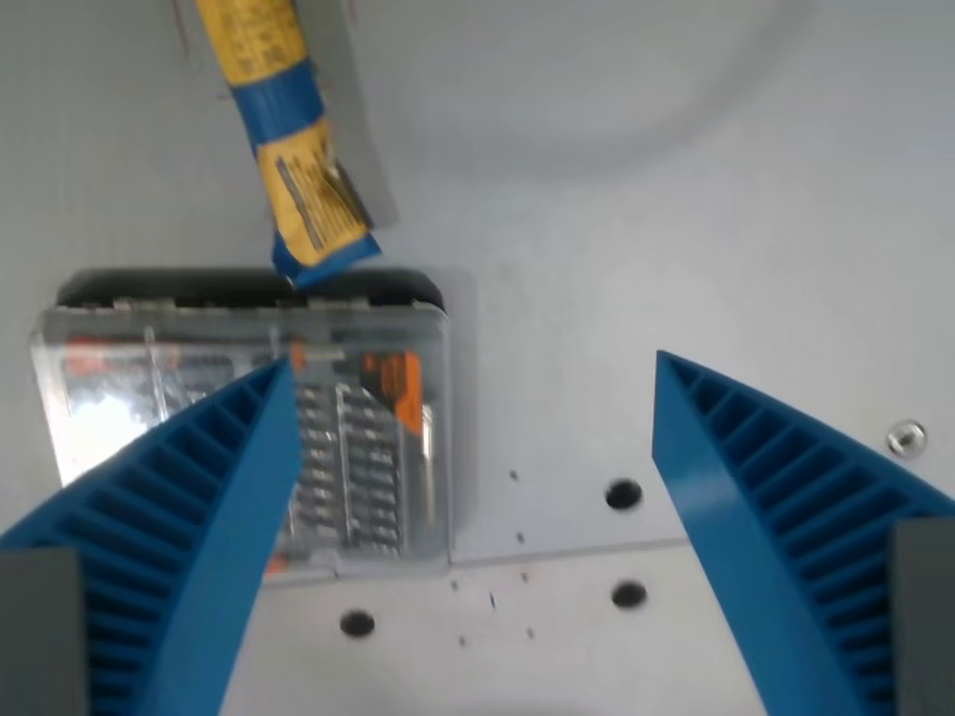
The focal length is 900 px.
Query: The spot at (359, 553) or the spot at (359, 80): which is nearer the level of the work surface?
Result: the spot at (359, 80)
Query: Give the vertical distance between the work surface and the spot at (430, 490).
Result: approximately 2.3 centimeters
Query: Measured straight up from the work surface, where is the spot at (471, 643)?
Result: approximately 0.0 centimeters
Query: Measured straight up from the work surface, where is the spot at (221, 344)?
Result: approximately 1.9 centimeters
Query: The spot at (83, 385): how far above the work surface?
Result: approximately 2.4 centimeters
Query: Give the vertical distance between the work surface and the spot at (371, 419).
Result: approximately 2.3 centimeters
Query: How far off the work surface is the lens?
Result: approximately 36.8 centimeters
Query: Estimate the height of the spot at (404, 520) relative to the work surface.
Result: approximately 2.3 centimeters
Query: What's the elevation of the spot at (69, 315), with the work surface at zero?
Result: approximately 1.8 centimeters
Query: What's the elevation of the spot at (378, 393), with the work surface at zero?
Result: approximately 2.3 centimeters
